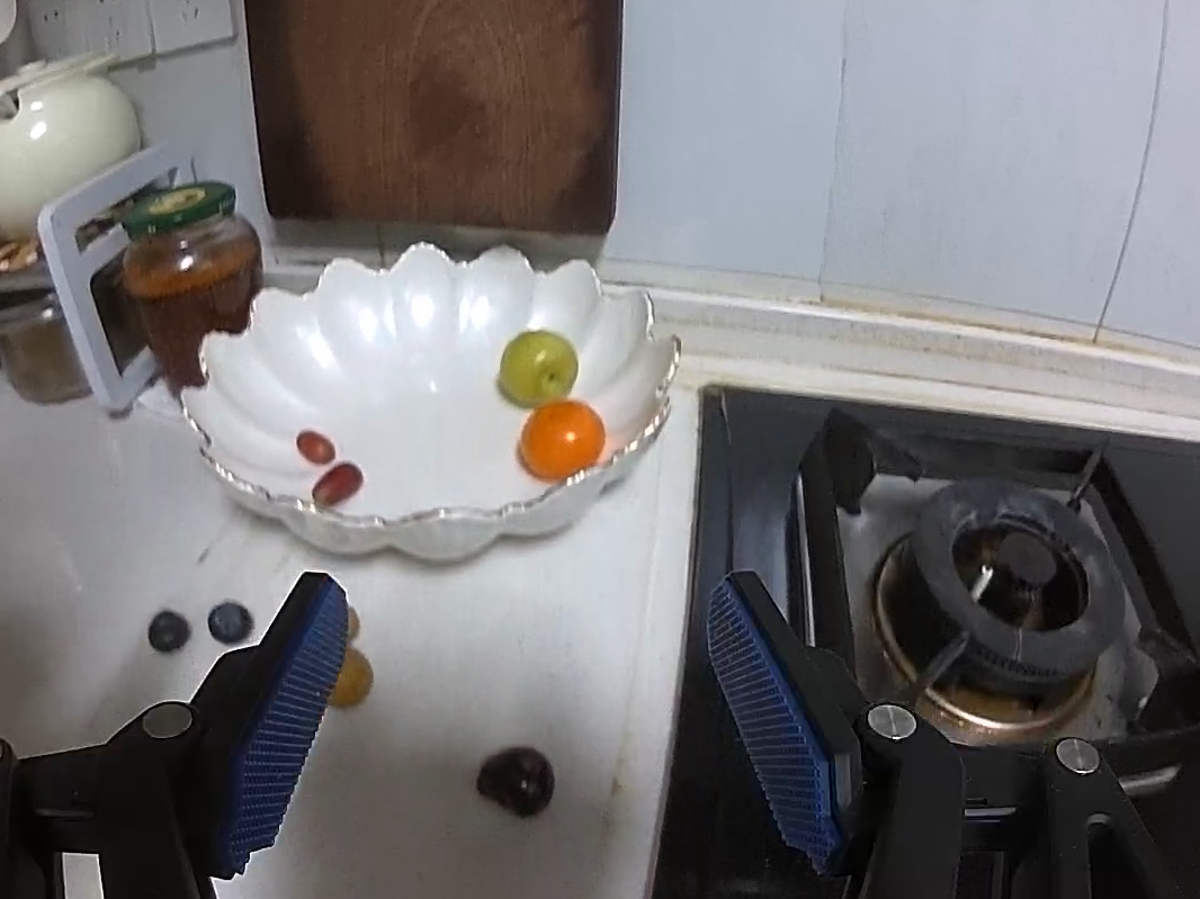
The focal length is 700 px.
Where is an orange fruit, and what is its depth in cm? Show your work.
Location: (564, 435)
Edge pixels: (520, 458), (600, 419)
Size in the image = √((600 − 520)² + (458 − 419)²) = 89 px
Real size ≈ 4.8 cm
Depth = focal length × real size / size in the image = 700 × 4.8 / 89 = 37.8 cm
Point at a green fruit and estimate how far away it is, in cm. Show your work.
Location: (539, 365)
Edge pixels: (500, 368), (578, 368)
Size in the image = 578 − 500 = 78 px
Real size ≈ 4.8 cm
Depth = focal length × real size / size in the image = 700 × 4.8 / 78 = 43.1 cm
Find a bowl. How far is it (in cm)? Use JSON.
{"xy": [383, 365], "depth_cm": 48.2}
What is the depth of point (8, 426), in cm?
45.5
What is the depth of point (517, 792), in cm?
22.5
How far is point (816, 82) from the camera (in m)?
0.392
